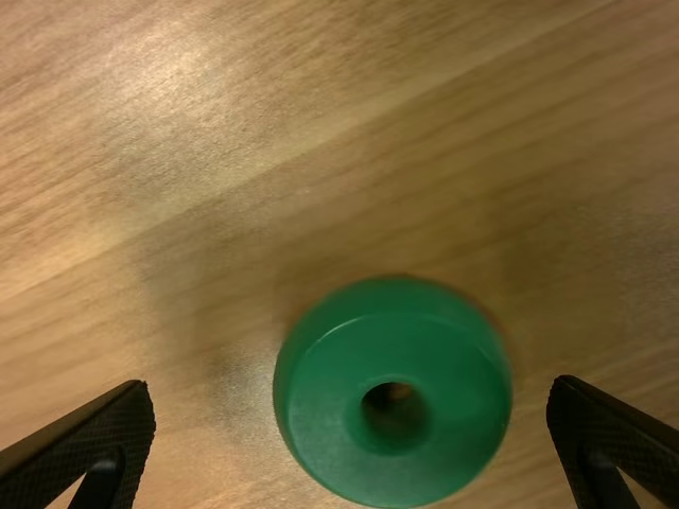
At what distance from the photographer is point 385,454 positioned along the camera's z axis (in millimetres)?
96

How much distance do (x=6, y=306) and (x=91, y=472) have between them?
0.237 ft

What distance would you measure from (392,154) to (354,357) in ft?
0.161

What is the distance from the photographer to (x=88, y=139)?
10.2 cm

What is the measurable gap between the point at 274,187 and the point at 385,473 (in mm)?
74

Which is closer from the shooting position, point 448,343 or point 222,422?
point 448,343

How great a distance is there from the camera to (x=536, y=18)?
0.307 feet

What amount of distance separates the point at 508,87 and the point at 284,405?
0.299 ft

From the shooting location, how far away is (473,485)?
4.73 inches

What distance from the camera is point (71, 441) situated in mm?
63

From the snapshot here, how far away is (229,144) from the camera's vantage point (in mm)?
102

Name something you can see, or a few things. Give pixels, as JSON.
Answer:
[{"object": "dark green ring", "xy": [446, 435]}]

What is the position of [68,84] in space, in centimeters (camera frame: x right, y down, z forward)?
(-6.7, -4.1, 10.0)

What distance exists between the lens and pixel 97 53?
0.098 metres

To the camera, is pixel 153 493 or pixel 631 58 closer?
pixel 631 58

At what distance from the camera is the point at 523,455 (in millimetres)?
118

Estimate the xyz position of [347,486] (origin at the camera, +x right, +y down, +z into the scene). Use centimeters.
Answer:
(0.1, 5.6, 9.8)
